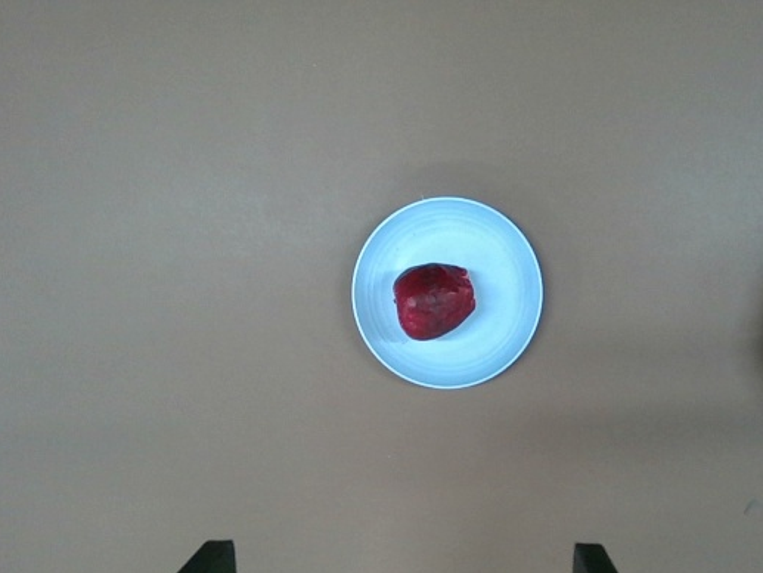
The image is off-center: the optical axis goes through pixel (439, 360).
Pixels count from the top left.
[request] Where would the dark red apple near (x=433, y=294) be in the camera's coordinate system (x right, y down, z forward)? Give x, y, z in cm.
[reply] (-0.7, -6.3, 54.7)
